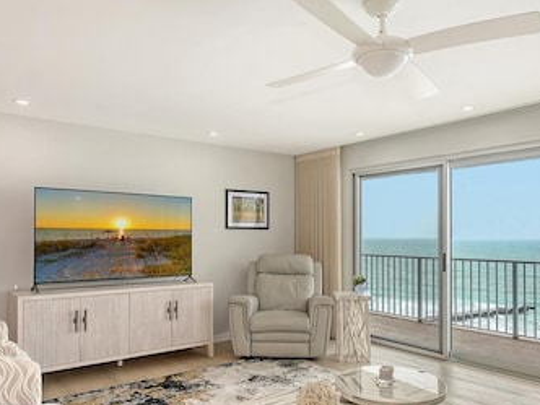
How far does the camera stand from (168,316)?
435 centimetres

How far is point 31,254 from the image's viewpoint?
414cm

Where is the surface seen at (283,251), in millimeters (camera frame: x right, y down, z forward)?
(189, 636, 5818)

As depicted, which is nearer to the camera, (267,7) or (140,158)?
(267,7)

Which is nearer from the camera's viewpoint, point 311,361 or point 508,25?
point 508,25

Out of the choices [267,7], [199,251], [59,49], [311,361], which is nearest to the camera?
[267,7]

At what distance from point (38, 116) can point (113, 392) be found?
2.44 m

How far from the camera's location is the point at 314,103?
3670 mm

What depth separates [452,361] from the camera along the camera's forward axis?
4.18 m

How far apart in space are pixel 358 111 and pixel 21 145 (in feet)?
9.61

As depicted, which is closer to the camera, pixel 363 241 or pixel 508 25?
pixel 508 25

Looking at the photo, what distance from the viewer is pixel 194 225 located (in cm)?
507

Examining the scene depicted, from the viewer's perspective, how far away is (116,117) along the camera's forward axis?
13.7ft

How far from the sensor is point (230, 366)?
411cm

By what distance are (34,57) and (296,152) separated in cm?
342

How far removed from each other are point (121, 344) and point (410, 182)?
10.9ft

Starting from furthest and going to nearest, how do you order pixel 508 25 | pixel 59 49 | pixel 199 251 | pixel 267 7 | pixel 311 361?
pixel 199 251, pixel 311 361, pixel 59 49, pixel 267 7, pixel 508 25

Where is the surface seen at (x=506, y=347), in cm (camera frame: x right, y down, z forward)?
(255, 156, 470)

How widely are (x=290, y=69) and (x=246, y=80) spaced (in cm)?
36

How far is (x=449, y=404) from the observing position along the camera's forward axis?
3.11 metres

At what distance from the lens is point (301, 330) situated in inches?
168

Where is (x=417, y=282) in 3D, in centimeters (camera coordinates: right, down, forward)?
(181, 98, 545)

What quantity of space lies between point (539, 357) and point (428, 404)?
2926 mm
